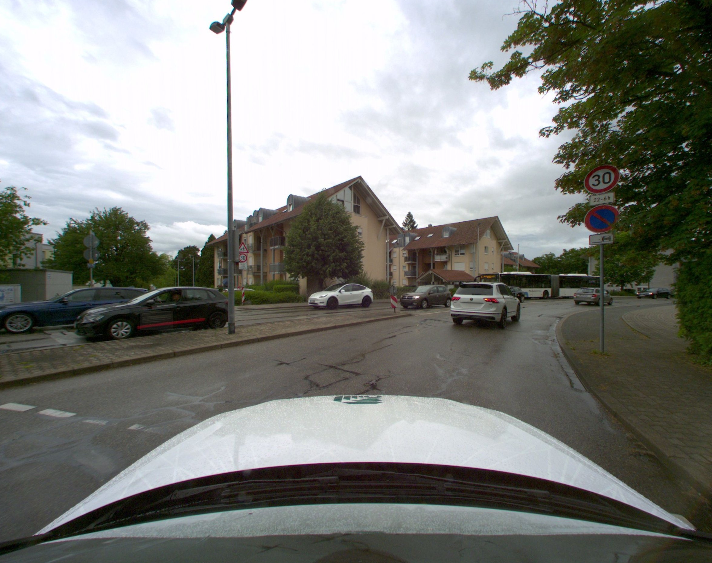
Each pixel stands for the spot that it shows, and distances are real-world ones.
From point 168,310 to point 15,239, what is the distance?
1138 cm

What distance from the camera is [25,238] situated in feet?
45.5

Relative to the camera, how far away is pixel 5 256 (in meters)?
12.8

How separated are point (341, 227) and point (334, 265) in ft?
10.8

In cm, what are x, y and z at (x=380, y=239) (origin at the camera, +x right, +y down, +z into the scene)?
(303, -515, 3625)

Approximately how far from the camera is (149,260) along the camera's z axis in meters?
35.0

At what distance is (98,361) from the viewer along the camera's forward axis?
5.09 meters

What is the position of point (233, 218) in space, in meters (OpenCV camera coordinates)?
(-3.45, -1.75, 8.20)

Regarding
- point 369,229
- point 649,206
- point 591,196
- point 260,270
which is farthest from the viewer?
point 260,270

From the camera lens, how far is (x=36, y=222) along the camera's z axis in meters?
15.2

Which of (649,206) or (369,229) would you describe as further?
(369,229)

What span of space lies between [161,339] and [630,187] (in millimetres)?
11210

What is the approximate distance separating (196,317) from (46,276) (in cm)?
1254

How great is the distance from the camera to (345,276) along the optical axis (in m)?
26.1

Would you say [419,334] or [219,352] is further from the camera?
[419,334]

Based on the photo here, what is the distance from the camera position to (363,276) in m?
29.3

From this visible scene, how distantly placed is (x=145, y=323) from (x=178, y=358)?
3378 mm

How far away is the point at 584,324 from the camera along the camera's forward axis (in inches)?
471

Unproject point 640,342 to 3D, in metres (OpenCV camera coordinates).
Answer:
(7.35, 1.56, 7.62)

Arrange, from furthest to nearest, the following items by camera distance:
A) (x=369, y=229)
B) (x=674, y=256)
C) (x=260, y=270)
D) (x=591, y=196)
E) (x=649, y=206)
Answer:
(x=260, y=270)
(x=369, y=229)
(x=674, y=256)
(x=591, y=196)
(x=649, y=206)

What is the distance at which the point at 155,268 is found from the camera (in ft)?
117

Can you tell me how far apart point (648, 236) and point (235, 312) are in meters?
10.1

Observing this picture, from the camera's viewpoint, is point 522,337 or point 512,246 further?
point 512,246
